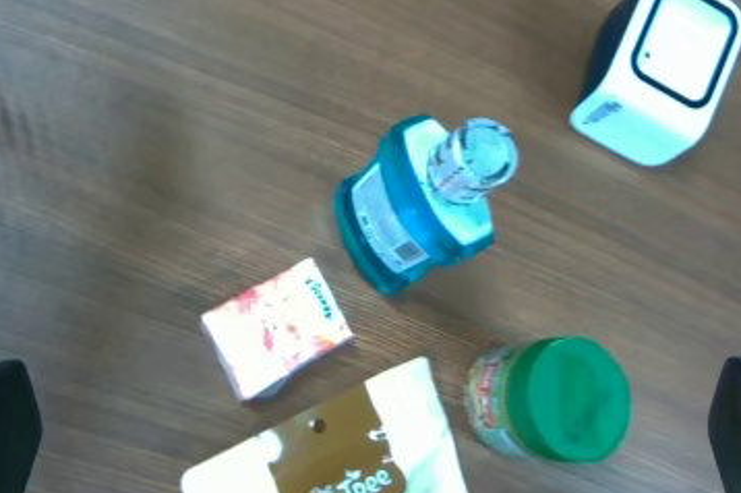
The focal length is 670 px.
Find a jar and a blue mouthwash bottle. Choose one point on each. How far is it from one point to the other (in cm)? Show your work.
Jar: pixel (549, 386), depth ≈ 36.0 cm
Blue mouthwash bottle: pixel (410, 206), depth ≈ 33.0 cm
Gap in the image plane ≈ 12.5 cm
Depth gap = 36.0 - 33.0 = 3.0 cm
Straight-line distance = sqrt(gap in the image plane^2 + depth gap^2) = sqrt(12.5^2 + 3.0^2) = 12.9 cm
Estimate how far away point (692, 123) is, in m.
0.489
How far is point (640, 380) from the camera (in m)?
0.475
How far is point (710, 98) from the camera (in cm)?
49.5
